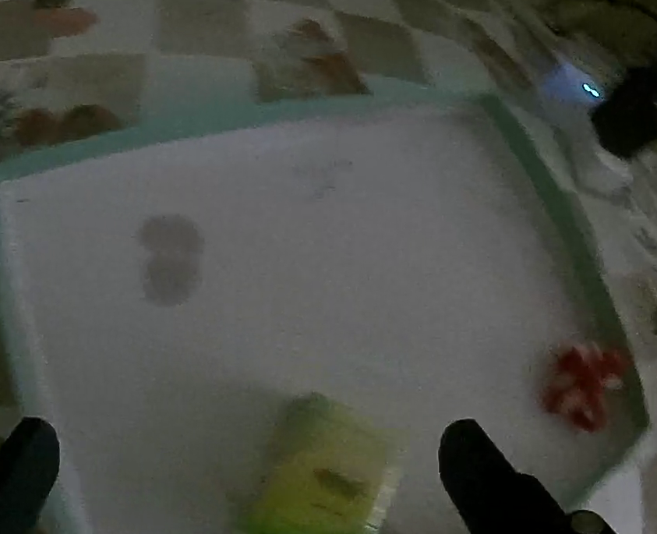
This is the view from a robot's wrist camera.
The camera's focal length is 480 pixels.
Input: Not the pixel distance, the real one: how far is the green tissue pack at (321, 488) from the white tray at (521, 192) (cm)?
Output: About 22.1 cm, straight-line.
Input: Not the pixel distance, the real one: how far is the surface at (65, 199) from the checked tablecloth at (107, 35) (cm)?
Output: About 12.5 cm, straight-line.
Input: Not the pixel distance, the real one: how far is the surface at (564, 451) from the surface at (391, 348) (cm)?
Output: About 12.4 cm, straight-line.
Input: Not the pixel distance, the real one: how far is the surface at (319, 210) from the surface at (227, 35) (cm)?
Output: About 13.6 cm, straight-line.
Input: Not the pixel distance, the real one: how far is the surface at (164, 426) from the surface at (386, 244) (cm)?
Output: About 13.7 cm, straight-line.
Input: Seen from the camera, which is farther off, the white tray at (521, 192) or the checked tablecloth at (107, 35)?
Output: The white tray is further away.
